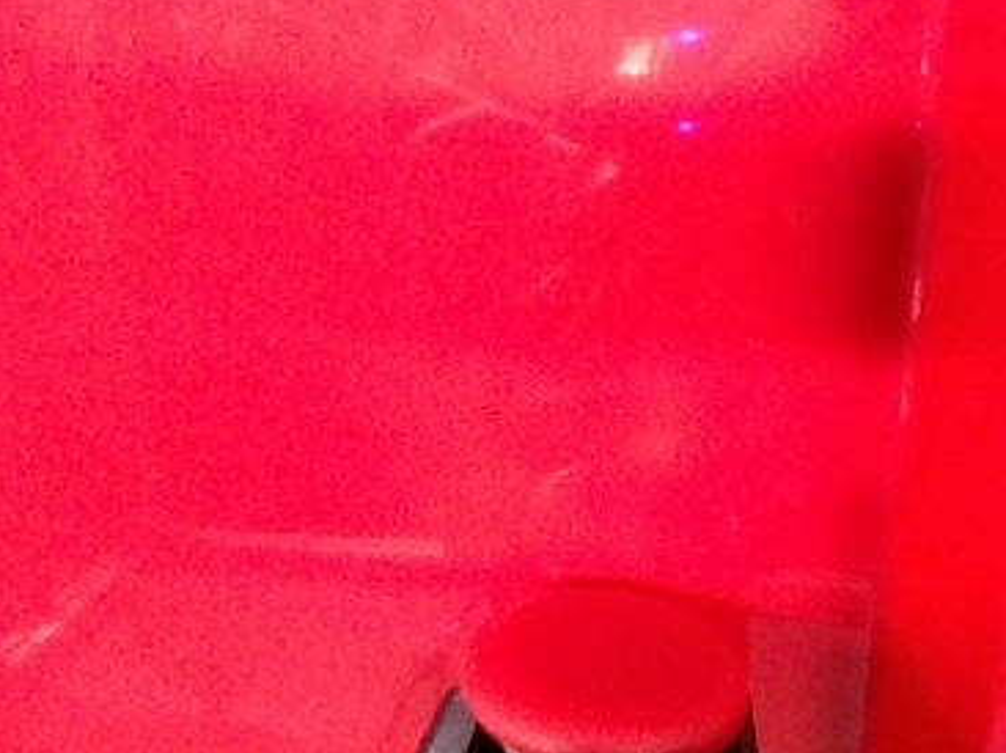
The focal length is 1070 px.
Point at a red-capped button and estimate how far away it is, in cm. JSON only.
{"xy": [603, 680], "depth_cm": 13.8}
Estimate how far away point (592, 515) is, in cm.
16.1
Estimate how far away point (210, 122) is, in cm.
14.2
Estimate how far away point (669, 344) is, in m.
0.150
